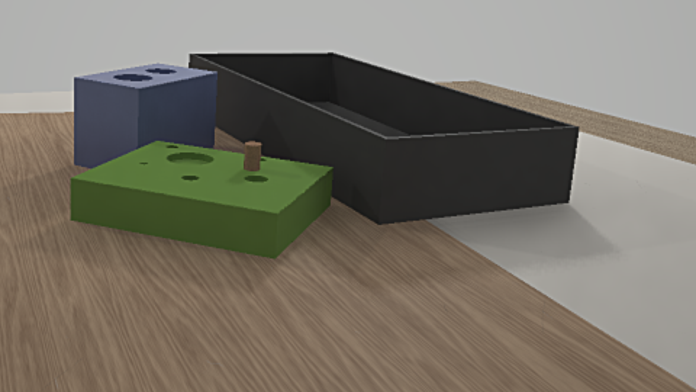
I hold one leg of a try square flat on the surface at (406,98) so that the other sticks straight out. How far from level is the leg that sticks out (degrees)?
0
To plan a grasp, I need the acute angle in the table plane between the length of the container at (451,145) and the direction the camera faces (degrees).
32
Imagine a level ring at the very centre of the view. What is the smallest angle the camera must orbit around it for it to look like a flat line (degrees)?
17
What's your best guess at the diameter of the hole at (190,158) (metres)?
0.035
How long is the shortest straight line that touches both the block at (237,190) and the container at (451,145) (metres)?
0.011
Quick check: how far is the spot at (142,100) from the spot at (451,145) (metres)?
0.238
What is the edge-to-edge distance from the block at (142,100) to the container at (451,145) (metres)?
0.039
